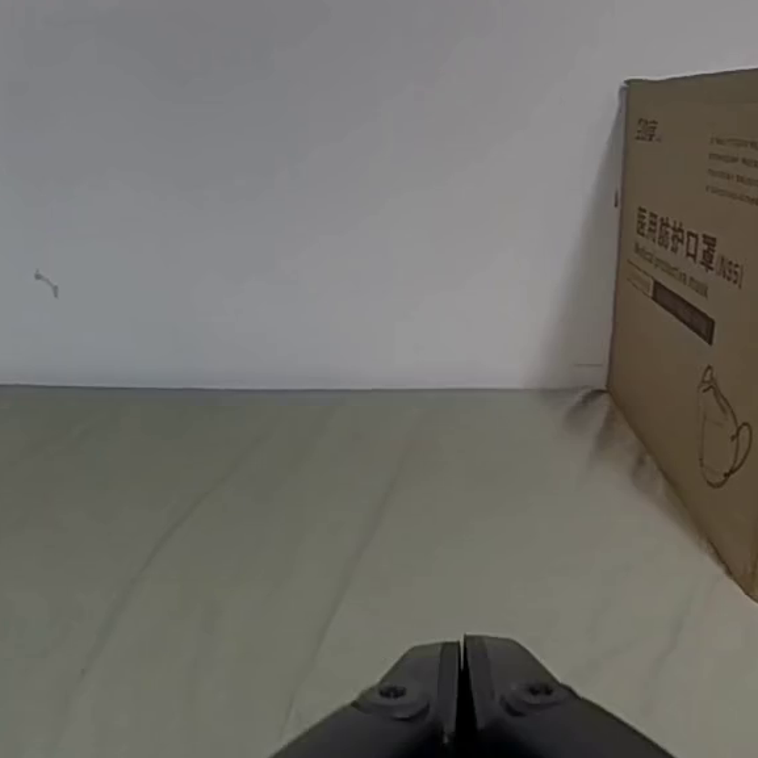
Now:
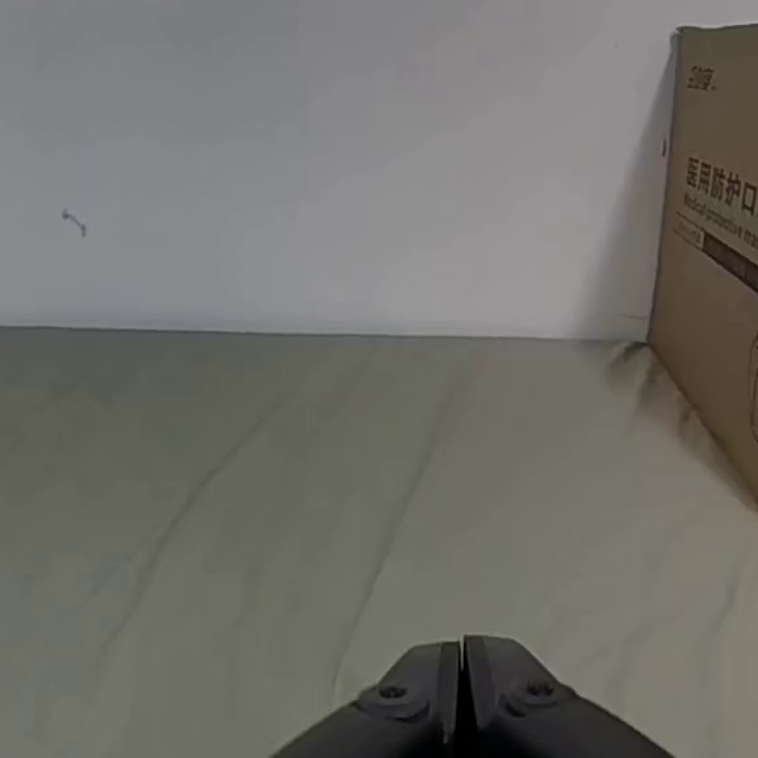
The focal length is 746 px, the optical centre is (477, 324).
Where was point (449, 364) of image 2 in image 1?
[410, 416]
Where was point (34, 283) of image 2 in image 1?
[9, 342]
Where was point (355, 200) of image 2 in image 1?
[316, 258]
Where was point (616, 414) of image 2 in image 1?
[573, 459]
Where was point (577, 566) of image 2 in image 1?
[525, 608]
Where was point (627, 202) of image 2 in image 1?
[581, 254]
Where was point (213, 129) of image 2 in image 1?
[178, 192]
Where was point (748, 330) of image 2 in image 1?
[694, 374]
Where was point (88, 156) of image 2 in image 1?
[59, 219]
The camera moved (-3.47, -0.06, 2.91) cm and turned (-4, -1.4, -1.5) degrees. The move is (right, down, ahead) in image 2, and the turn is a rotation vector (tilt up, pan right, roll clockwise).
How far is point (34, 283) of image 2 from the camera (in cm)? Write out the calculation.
Same point in image 1: (9, 342)
Lens distortion: too large to triangulate
Depth ≈ 108.1 cm
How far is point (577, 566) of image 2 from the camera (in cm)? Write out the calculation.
Same point in image 1: (525, 608)
Lens distortion: too large to triangulate
Depth ≈ 62.5 cm
